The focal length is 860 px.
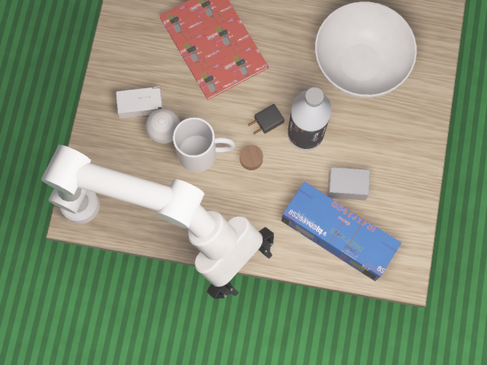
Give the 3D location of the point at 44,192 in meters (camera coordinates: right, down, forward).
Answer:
(-0.545, 0.026, 2.361)

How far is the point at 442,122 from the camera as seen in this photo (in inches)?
64.11

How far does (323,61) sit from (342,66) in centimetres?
4.4

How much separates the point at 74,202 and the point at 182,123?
0.23 metres

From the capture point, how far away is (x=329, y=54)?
5.394 feet

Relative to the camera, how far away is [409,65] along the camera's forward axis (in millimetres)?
1598

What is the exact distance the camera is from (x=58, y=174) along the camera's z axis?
4.075ft

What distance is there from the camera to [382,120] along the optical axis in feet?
5.35

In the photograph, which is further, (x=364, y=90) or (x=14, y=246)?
(x=14, y=246)

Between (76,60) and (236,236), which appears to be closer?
(236,236)

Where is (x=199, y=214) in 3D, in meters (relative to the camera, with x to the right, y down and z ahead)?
(-0.066, 0.049, 1.302)

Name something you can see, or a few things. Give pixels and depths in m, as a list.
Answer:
- ball (162, 125): 1.561 m
- bowl (365, 49): 1.659 m

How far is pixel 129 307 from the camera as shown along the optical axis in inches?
90.01

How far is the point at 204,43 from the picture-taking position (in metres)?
1.66

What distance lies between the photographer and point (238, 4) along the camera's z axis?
5.533 feet

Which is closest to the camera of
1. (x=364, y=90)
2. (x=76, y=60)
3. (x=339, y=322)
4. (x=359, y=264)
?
(x=359, y=264)

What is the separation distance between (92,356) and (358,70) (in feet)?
3.59

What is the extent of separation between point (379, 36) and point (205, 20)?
0.34 m
